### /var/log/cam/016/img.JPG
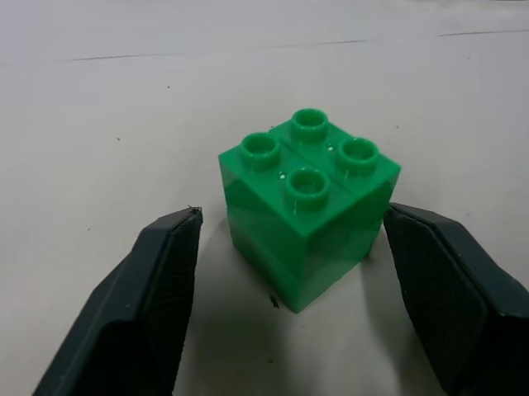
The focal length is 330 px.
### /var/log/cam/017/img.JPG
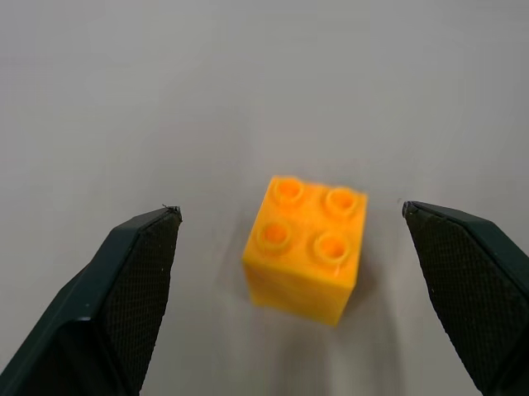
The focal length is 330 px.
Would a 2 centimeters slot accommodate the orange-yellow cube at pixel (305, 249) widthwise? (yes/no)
no
